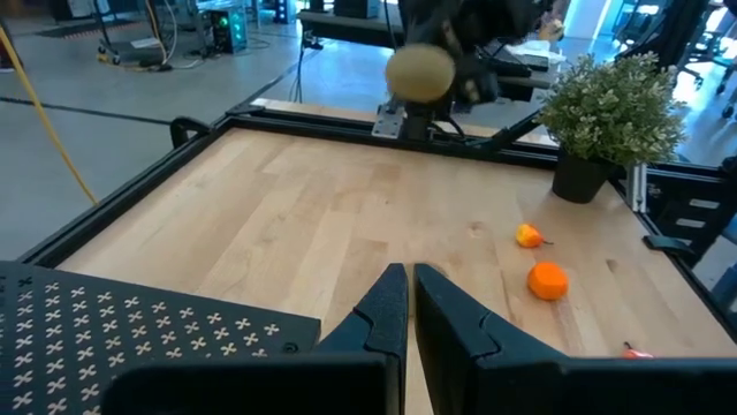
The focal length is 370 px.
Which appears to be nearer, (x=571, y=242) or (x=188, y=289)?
(x=188, y=289)

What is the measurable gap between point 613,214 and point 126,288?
0.633 metres

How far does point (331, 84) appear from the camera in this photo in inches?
141.46

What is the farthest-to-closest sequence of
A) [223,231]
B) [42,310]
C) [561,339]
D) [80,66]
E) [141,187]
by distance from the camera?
[80,66], [141,187], [223,231], [561,339], [42,310]

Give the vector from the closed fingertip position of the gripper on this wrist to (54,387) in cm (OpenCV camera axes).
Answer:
(-14.5, 5.6, 4.8)

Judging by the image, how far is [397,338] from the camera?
0.212ft

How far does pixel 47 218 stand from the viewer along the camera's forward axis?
1.803 meters

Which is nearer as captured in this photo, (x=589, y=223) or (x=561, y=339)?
(x=561, y=339)

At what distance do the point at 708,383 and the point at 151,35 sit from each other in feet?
18.060

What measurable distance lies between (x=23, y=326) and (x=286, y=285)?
0.776 ft

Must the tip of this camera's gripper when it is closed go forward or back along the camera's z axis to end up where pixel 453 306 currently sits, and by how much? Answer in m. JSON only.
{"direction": "back", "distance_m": 0.032}

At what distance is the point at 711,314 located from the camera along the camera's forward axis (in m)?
0.414

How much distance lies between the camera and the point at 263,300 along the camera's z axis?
0.383 metres

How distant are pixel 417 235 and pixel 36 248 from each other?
43.2 centimetres

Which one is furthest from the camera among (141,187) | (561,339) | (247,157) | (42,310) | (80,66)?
(80,66)

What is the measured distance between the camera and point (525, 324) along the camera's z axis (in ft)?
1.251

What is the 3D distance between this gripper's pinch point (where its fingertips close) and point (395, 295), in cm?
2.8

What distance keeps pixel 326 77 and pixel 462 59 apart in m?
3.585

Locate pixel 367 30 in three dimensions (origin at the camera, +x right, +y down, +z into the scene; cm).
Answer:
(-1.0, -52.4, 107.8)

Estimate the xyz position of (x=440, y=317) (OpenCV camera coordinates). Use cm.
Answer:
(1.4, 2.2, 7.6)

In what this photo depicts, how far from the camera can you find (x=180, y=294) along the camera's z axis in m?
0.207

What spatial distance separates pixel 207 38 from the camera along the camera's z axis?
4.549m

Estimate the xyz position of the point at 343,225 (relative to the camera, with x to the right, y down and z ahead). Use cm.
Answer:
(-3.7, 1.9, 50.1)

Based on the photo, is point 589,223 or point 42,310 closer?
point 42,310

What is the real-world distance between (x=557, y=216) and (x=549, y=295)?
0.198 metres

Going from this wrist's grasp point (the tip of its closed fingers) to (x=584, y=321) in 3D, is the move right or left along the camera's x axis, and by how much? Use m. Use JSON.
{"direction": "right", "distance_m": 0.215}

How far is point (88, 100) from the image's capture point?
10.043ft
